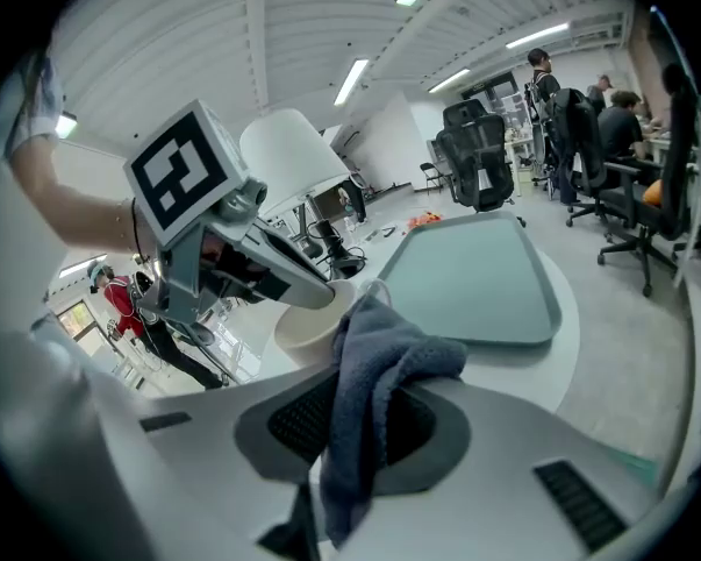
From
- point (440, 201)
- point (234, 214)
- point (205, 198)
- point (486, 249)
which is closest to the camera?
point (205, 198)

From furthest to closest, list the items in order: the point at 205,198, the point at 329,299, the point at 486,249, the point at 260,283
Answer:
1. the point at 486,249
2. the point at 329,299
3. the point at 260,283
4. the point at 205,198

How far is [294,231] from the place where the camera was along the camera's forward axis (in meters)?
3.611

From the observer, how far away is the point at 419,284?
25.6 cm

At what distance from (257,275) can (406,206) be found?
3.916 metres

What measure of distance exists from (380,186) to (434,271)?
537.6 cm

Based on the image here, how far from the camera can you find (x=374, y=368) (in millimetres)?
81

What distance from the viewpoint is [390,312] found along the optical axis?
0.112 meters

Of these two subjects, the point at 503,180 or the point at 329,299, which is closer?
the point at 329,299

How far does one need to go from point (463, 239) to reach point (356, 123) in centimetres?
523.1

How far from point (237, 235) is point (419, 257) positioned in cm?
30.4

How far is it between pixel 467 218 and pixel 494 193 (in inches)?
46.10

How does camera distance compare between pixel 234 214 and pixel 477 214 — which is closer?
pixel 234 214

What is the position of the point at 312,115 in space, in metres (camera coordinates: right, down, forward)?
(-0.793, -3.345, 2.732)

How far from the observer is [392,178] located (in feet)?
14.448

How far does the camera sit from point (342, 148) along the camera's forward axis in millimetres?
4709

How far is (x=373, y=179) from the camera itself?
4.816 meters

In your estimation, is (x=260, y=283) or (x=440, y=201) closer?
(x=260, y=283)

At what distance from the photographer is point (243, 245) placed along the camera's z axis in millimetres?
102

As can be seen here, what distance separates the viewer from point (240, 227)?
10.7 centimetres

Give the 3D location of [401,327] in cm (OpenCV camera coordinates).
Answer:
(3.0, 2.8, 10.0)

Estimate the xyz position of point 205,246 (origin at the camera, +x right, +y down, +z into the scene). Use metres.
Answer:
(-0.089, -0.021, 0.089)

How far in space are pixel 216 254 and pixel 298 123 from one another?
29.4 centimetres
